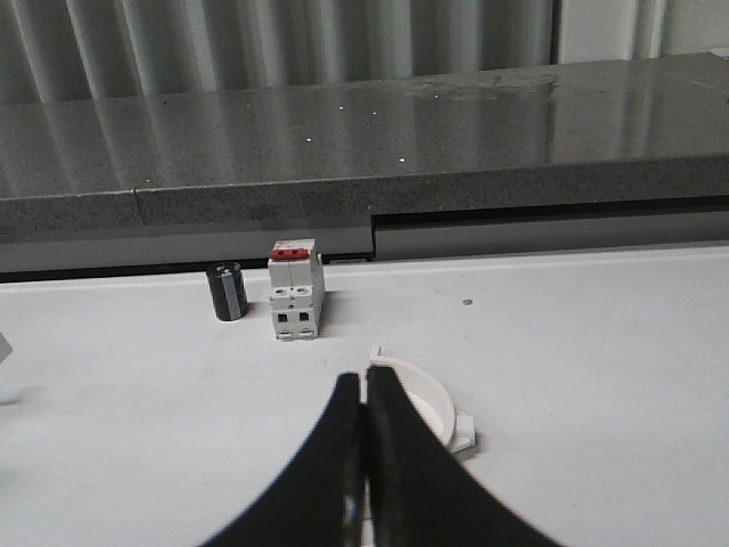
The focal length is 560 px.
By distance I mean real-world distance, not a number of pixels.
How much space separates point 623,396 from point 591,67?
2.476ft

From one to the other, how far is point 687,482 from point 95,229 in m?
0.551

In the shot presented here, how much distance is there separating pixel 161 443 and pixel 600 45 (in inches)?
38.81

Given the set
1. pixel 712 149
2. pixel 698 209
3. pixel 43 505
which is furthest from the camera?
pixel 698 209

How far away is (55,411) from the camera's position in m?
0.409

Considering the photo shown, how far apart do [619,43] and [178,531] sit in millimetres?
1040

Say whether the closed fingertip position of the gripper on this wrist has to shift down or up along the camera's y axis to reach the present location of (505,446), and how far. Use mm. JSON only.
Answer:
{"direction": "down", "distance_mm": 82}

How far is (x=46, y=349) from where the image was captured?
48.5 cm

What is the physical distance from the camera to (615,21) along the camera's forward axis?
3.243ft

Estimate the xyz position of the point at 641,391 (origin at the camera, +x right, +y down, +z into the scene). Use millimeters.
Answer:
(188, 88, 379)

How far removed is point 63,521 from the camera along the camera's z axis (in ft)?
1.057

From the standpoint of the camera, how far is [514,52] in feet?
3.429

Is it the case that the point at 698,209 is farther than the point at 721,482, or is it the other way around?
the point at 698,209

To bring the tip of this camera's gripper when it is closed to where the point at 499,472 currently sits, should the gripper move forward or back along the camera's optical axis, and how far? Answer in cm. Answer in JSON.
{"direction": "forward", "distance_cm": 21.1}

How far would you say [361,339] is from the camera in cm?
46.0

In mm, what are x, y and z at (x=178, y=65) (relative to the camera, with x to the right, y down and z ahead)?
(-357, -381, 1105)

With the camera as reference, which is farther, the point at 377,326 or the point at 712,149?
the point at 712,149

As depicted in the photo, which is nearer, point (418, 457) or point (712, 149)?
point (418, 457)

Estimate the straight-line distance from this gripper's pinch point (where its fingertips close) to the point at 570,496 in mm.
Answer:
242

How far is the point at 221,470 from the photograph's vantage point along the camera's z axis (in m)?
0.346

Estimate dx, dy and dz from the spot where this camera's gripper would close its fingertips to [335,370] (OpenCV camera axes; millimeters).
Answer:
(-22, 52, 308)

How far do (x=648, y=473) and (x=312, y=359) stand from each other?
0.780 ft

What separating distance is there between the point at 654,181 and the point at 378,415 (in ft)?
1.672

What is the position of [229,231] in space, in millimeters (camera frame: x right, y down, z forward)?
(-136, -29, 583)

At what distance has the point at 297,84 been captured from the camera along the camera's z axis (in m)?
1.104

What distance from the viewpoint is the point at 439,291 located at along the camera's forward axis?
0.519 m

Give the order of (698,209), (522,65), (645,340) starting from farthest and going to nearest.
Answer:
(522,65) → (698,209) → (645,340)
